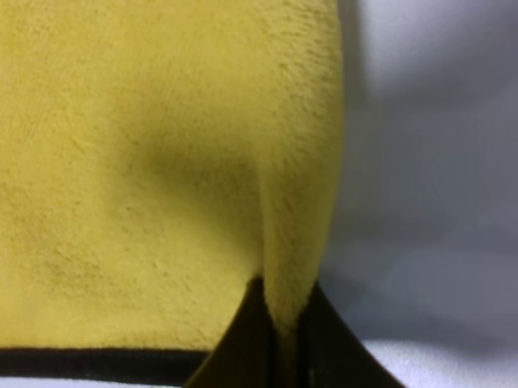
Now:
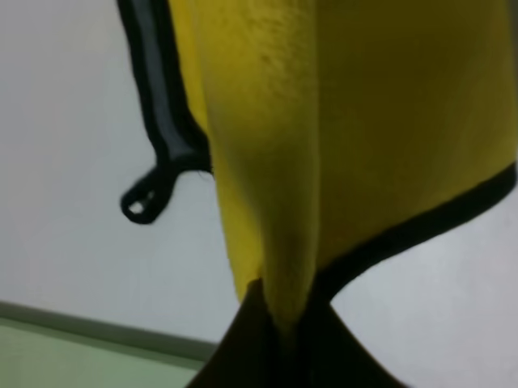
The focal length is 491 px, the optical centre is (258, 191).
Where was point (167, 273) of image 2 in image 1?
out of view
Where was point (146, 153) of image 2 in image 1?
out of view
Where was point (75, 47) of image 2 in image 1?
out of view
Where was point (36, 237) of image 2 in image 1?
out of view
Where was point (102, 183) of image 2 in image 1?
out of view
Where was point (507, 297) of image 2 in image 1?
out of view
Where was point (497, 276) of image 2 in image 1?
out of view
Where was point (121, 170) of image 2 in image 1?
out of view
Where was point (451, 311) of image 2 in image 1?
out of view
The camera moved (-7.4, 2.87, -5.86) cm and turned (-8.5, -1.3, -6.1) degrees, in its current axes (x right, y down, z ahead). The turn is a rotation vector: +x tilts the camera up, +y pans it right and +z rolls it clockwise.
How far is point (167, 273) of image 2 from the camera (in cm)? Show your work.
Same point in image 1: out of view, so can't triangulate
Depth by eye ~ 29.3 cm
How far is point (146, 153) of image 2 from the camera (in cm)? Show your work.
Same point in image 1: out of view, so can't triangulate
Depth by eye ~ 26.9 cm
